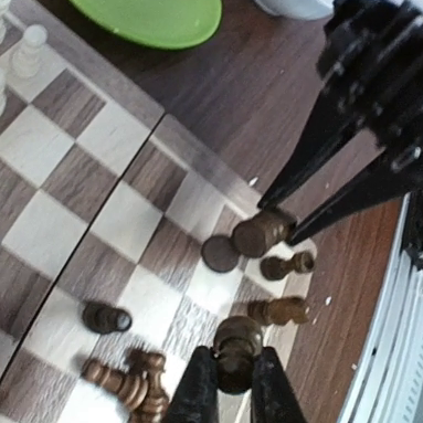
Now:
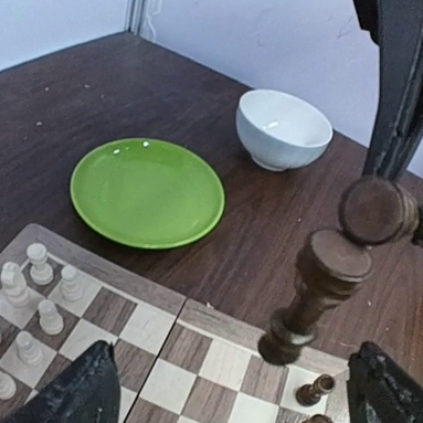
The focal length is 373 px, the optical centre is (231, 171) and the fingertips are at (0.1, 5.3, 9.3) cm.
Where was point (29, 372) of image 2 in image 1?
out of view
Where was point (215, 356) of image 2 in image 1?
[187, 195]
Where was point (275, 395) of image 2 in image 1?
[241, 260]
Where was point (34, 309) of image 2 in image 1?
out of view
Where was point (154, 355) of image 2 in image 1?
[116, 175]
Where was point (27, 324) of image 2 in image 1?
out of view
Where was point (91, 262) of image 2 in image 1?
[57, 34]
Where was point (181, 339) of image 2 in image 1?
[152, 163]
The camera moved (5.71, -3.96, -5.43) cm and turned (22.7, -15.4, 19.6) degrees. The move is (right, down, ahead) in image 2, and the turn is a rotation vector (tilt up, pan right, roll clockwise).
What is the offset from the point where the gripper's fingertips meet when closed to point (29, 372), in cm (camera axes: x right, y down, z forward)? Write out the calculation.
In image 1: out of view, so can't triangulate
Depth by eye: about 18.7 cm
Right of the camera: about -12.7 cm
Down from the camera: about 12.7 cm
From the fingertips = (right, down, depth) - fingertips = (-12.7, 12.7, 18.7) - (0.1, 5.3, 9.3) = (-12.8, 7.4, 9.4) cm
If I closed now, would that point be between the fingertips? no
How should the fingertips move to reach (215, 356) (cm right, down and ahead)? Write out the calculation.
In image 1: (187, 195)
Lens distortion: noticeable, but triangulation still works here
Without the rotation = (187, 195) rotated by (-22.7, 15.4, -19.6) degrees = (328, 352)
Disparity in x = 328 - 215 = 113 px
Pixels from centre = 328 - 231 = 97 px
Depth = (focal length * move right - pixels from centre * move ahead) / disparity = (373 * 5.71 - 97 * (-5.43)) / 113 = (2129.83 - (-526.71)) / 113 = 2656.54 / 113 = 23.5 cm
Right of the camera: about -1.1 cm
Down from the camera: about 12.7 cm
From the fingertips = (right, down, depth) - fingertips = (-1.1, 12.7, 23.5) - (0.1, 5.3, 9.3) = (-1.2, 7.4, 14.2) cm
If I closed now, would that point be between the fingertips? no
